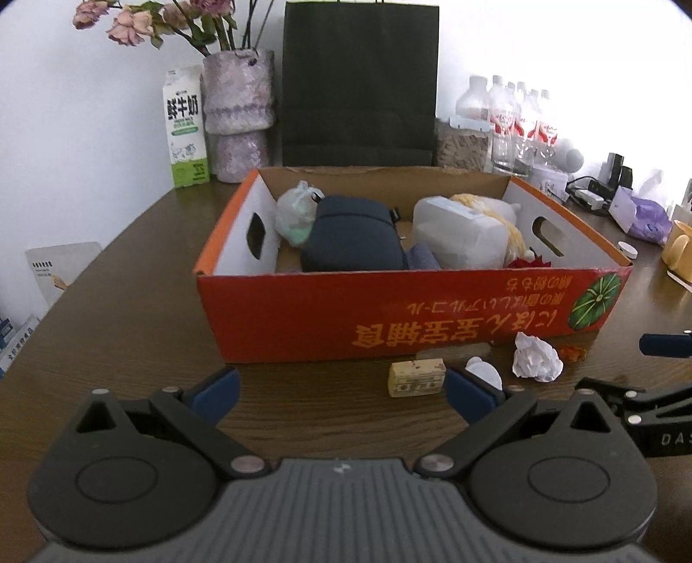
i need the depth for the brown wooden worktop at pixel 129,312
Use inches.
10 inches
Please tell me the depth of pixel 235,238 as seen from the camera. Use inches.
9 inches
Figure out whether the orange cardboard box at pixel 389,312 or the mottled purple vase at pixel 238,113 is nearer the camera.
The orange cardboard box
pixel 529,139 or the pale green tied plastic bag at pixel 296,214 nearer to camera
The pale green tied plastic bag at pixel 296,214
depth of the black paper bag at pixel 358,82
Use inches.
17 inches
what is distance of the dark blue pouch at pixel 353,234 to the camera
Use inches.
9 inches
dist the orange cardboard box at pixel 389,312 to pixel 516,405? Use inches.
4 inches
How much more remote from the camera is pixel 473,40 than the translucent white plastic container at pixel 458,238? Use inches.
8 inches
